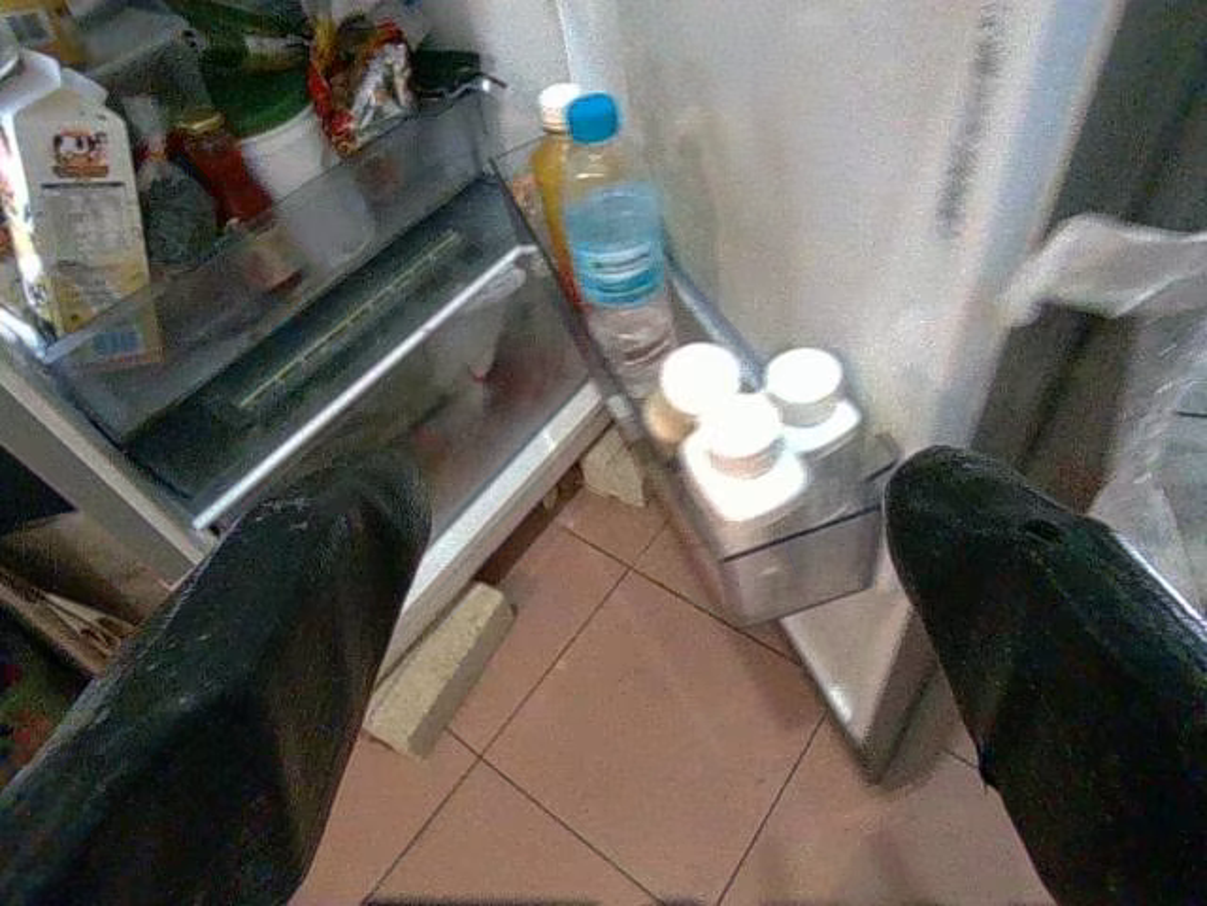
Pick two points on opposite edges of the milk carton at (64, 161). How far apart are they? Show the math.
Actual size ~ 17.6 cm
Edge pixels: (48, 58), (89, 319)
Size in pixels = sqrt((89 - 48)**2 + (319 - 58)**2) = 264 px
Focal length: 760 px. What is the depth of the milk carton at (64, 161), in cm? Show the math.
Distance from the camera = focal length * actual size / size in pixels = 760 * 17.6 / 264 = 50.7 cm
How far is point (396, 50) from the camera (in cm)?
67.4
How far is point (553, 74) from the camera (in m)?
0.694
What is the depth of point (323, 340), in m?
0.701
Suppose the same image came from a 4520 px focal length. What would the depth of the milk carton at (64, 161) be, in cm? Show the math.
Distance from the camera = focal length * actual size / size in pixels = 4520 * 17.6 / 264 = 301.3 cm
